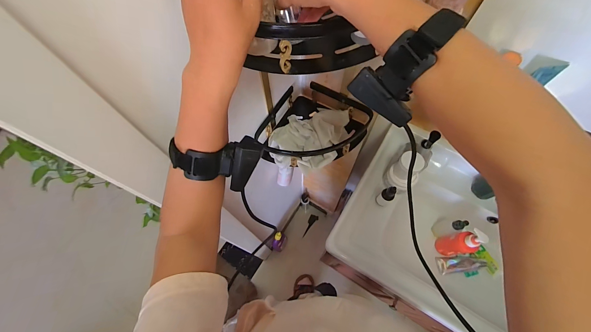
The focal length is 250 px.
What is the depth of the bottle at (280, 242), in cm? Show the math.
Endpoints: (281, 231), (273, 251)
Real size ~ 11.5 cm
Apparent size = sqrt((281 - 273)**2 + (251 - 231)**2) = 22 px
Depth = focal length * real size / apparent size = 250 * 11.5 / 22 = 130.7 cm
